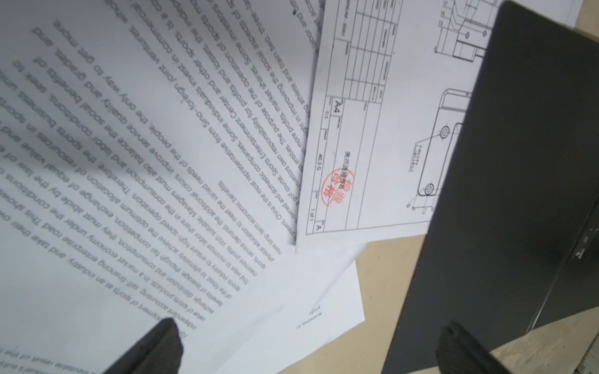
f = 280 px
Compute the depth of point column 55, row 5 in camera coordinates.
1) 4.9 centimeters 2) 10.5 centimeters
2)
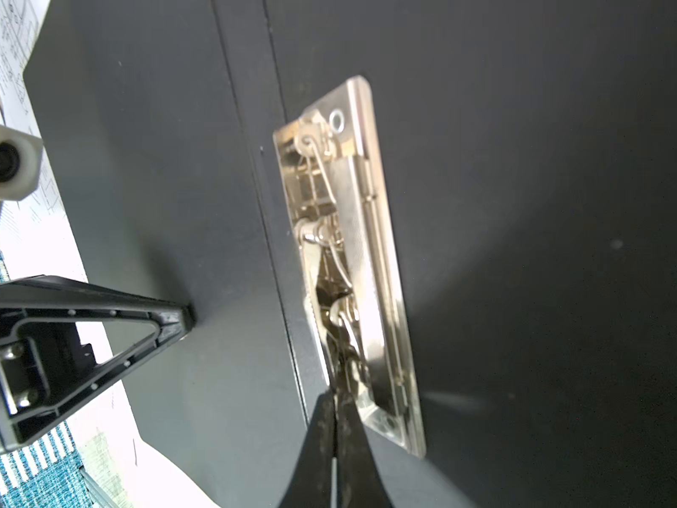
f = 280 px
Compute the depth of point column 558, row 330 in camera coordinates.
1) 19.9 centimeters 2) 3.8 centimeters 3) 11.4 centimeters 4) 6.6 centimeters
4)
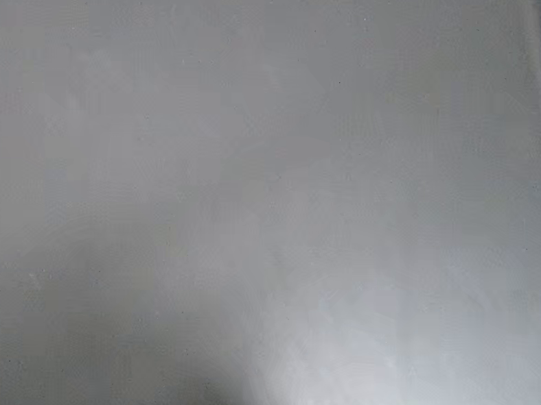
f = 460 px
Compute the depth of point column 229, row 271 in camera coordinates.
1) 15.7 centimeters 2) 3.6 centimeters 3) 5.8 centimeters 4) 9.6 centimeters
4)
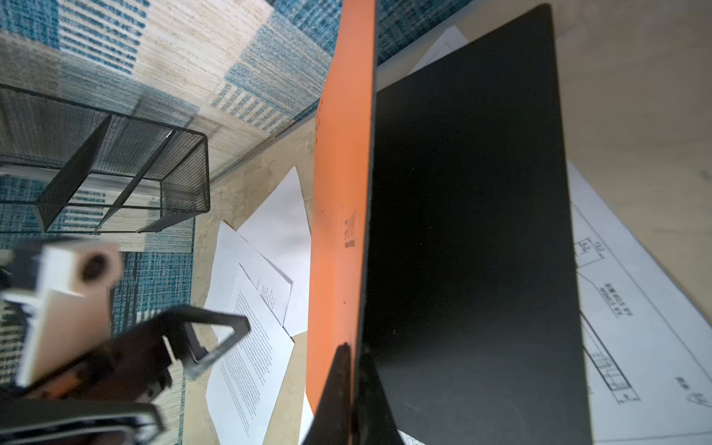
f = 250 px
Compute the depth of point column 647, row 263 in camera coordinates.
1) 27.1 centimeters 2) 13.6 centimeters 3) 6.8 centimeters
2)
